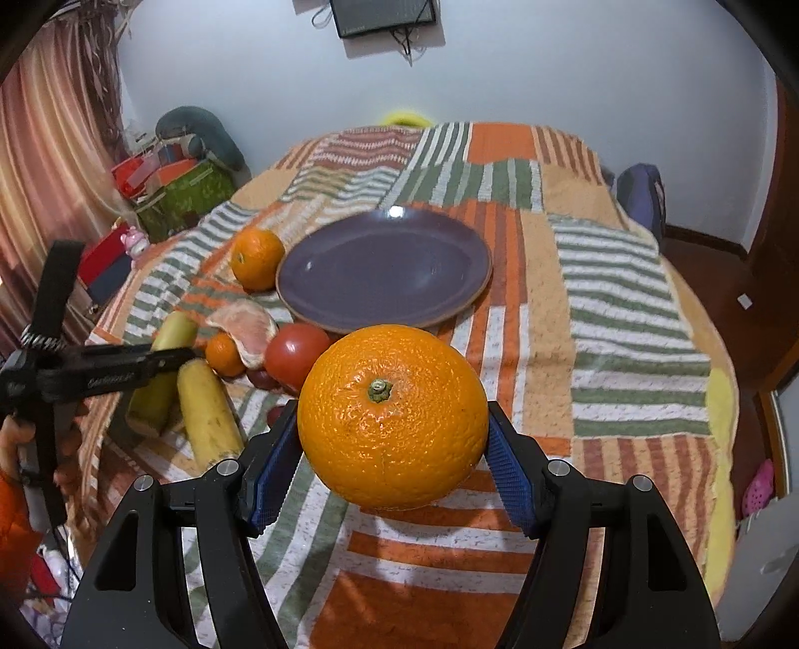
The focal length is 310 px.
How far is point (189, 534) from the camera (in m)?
0.128
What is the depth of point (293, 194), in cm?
45.0
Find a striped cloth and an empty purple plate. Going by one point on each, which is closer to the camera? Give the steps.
Striped cloth: at (624, 309), depth ≈ 20.0 cm
Empty purple plate: at (384, 270), depth ≈ 27.7 cm
Comparison: 20.0 < 27.7
Answer: striped cloth
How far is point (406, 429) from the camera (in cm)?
8.0
